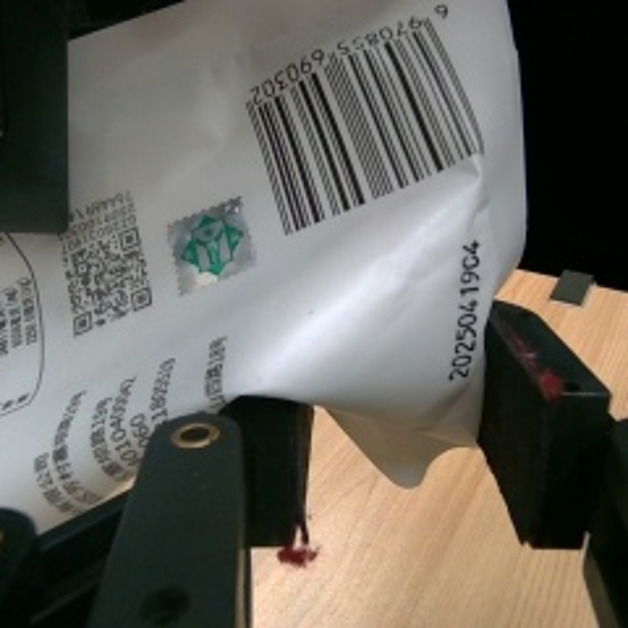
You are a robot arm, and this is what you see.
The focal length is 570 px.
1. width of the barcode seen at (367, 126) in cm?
around 1.9cm
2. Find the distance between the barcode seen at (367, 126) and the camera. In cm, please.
around 7.6cm
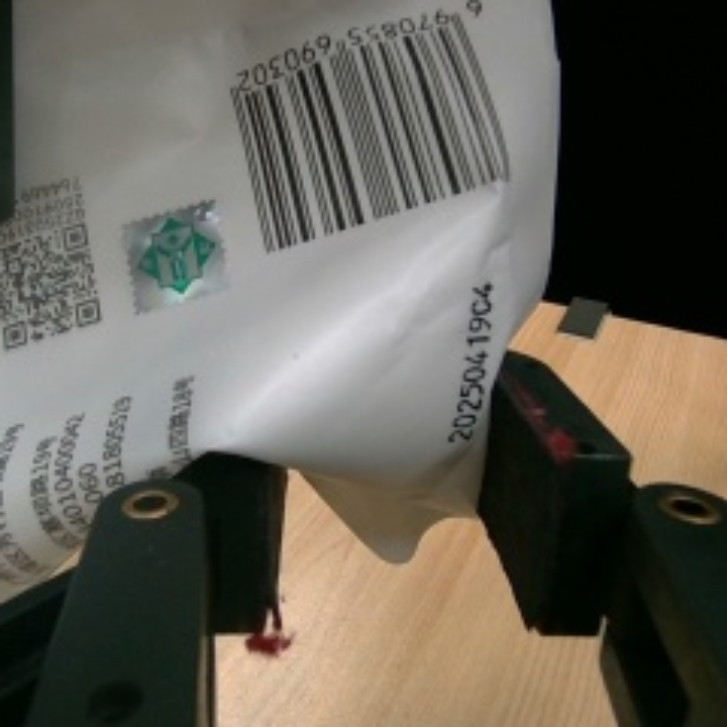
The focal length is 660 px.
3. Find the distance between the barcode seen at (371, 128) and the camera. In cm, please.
around 7.6cm
